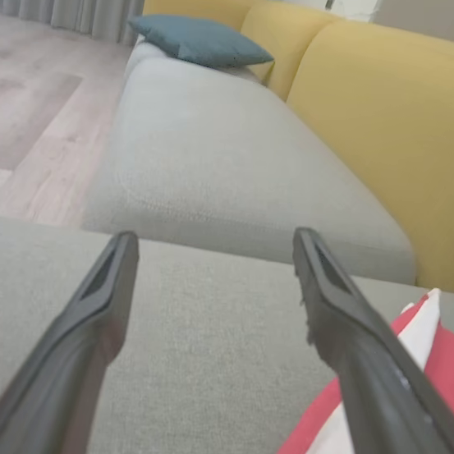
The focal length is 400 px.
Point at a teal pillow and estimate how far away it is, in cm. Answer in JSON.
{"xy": [204, 43], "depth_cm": 157.4}
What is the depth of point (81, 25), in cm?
335.4
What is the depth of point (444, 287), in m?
0.698
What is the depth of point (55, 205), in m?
1.089
